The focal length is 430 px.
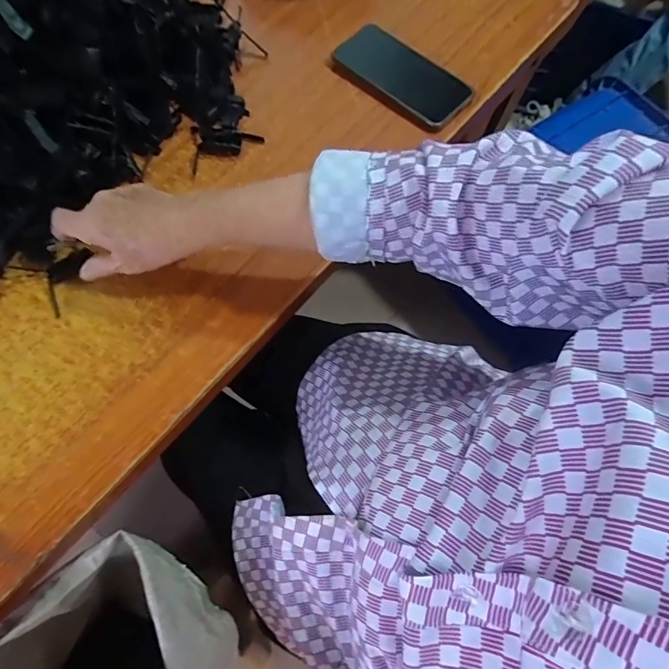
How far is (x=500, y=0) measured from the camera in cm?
60.6

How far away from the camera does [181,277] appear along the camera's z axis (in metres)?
0.430

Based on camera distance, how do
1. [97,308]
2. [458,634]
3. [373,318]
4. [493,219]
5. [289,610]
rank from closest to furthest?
[458,634], [493,219], [289,610], [97,308], [373,318]

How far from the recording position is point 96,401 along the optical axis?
37.3 cm

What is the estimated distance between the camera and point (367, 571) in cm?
27.0

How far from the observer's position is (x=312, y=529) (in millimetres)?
320

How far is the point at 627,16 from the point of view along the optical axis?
1.047m

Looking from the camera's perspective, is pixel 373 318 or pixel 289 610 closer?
pixel 289 610

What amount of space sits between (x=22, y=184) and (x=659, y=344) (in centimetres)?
46.9

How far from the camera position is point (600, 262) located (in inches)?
9.42

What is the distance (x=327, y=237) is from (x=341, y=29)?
396 mm

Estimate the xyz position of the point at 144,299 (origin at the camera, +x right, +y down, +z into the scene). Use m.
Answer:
(-0.189, -0.032, 0.416)

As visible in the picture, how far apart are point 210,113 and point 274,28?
16.6cm

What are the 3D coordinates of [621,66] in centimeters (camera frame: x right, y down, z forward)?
(65.9, -61.1, 110.9)

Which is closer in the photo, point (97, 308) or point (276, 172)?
point (97, 308)

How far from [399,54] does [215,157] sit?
10.01 inches

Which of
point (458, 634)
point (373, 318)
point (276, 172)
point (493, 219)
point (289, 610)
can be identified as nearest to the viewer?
point (458, 634)

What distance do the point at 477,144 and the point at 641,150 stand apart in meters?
0.093

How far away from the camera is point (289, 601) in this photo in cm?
33.5

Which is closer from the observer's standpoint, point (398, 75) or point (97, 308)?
point (97, 308)

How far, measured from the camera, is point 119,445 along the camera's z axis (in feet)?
1.181

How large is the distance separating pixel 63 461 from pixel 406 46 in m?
0.591

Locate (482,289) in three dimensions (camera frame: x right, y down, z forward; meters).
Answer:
(0.103, -0.030, 0.314)
